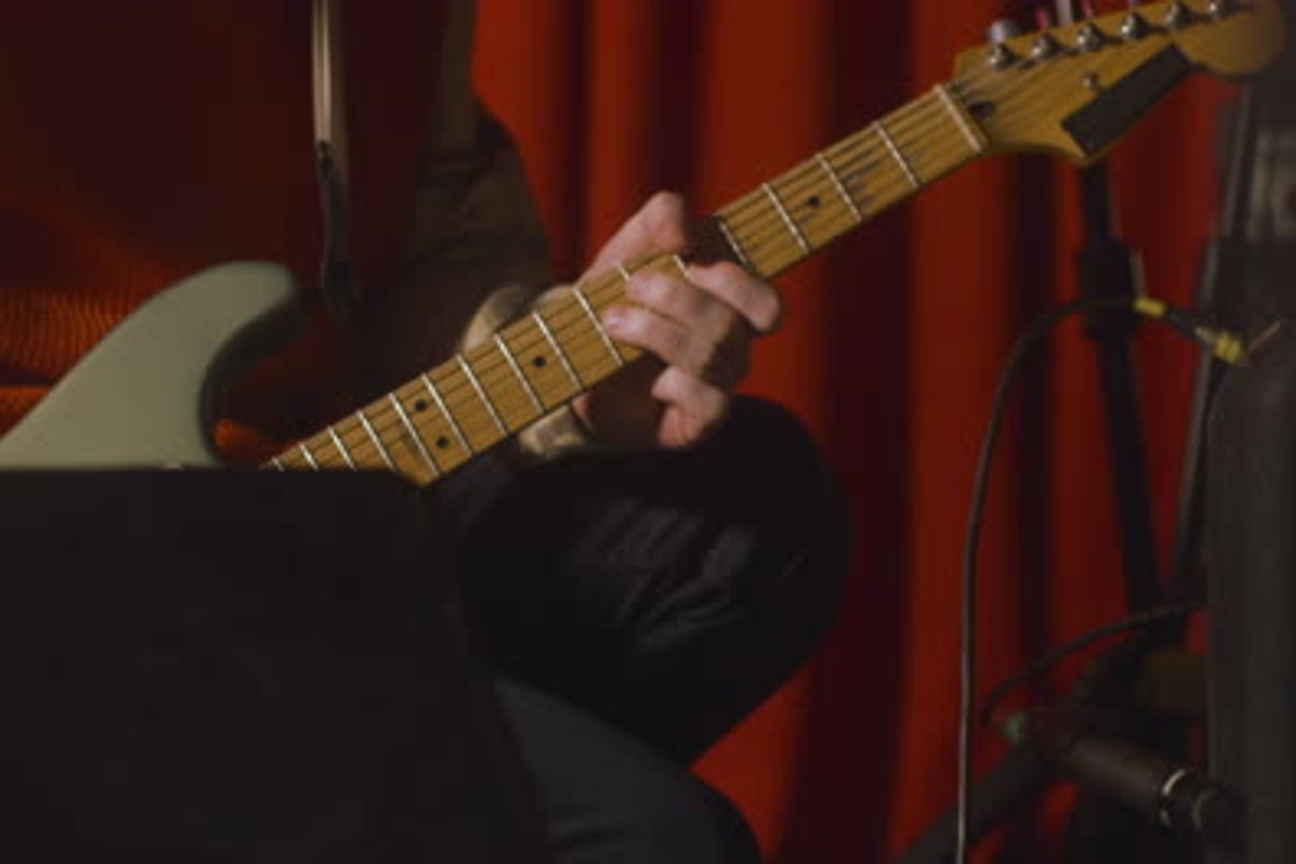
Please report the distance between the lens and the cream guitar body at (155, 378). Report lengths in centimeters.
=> About 111.8 cm.
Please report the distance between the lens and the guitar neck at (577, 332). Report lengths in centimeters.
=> About 116.9 cm.
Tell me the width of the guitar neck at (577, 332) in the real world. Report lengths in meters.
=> About 0.044 m.
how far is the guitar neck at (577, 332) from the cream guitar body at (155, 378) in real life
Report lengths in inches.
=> About 8.3 in.
